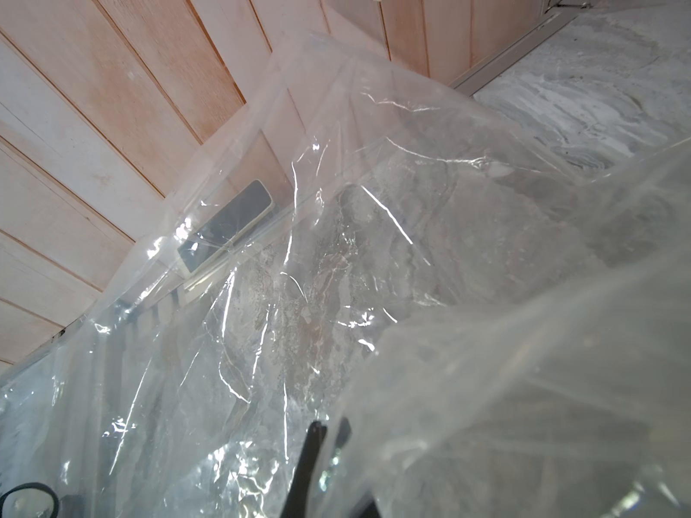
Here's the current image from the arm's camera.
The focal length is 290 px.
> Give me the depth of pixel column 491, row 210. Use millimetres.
229 mm
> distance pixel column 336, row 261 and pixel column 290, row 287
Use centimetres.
4.6 cm
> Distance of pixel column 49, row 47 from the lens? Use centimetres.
23.1 cm
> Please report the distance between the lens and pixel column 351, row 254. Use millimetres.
243 mm
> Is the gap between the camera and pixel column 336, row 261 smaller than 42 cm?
Yes
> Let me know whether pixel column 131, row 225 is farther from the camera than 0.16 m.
Yes
